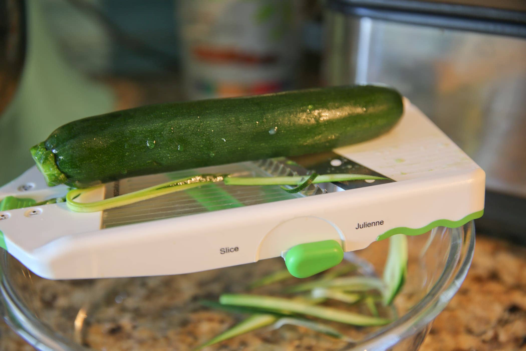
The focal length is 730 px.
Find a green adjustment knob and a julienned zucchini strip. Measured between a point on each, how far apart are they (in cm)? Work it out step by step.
Green adjustment knob: pixel (313, 258), depth ≈ 35.0 cm
Julienned zucchini strip: pixel (197, 181), depth ≈ 37.3 cm
Gap in the image plane ≈ 6.8 cm
Depth gap = 37.3 - 35.0 = 2.3 cm
Straight-line distance = √(gap in the image plane² + depth gap²) = √(6.8² + 2.3²) = 7.2 cm
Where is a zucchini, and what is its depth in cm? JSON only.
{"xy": [214, 132], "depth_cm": 37.3}
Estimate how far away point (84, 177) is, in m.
0.359
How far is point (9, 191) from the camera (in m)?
0.369
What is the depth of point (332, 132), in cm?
39.1
